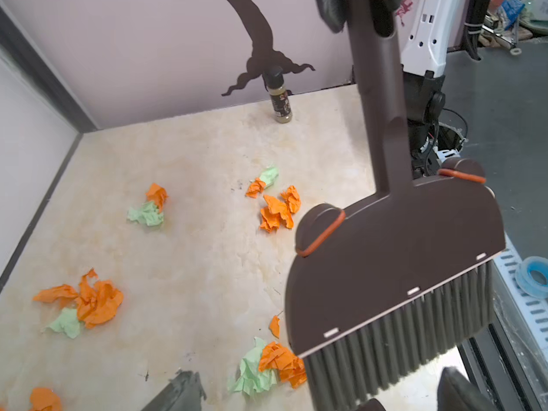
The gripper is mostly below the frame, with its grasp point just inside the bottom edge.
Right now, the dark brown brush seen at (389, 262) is 83 mm from the gripper tips.
